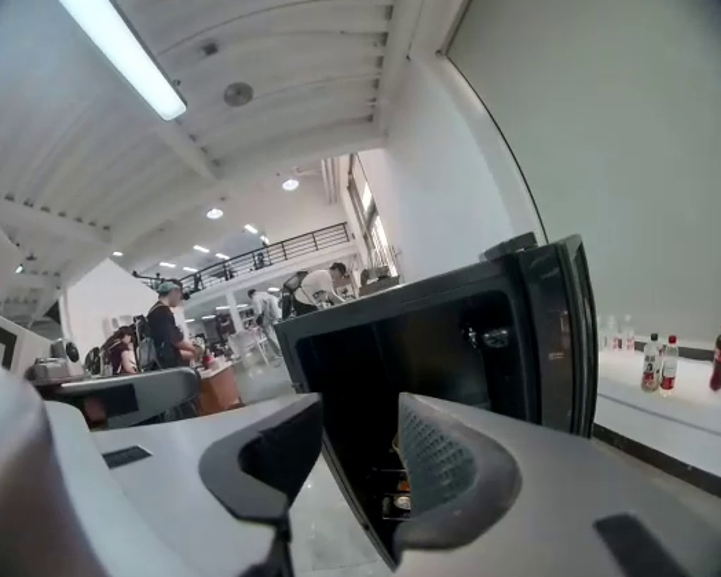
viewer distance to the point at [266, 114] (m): 1.7
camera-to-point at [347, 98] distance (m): 1.9
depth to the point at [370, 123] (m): 2.3
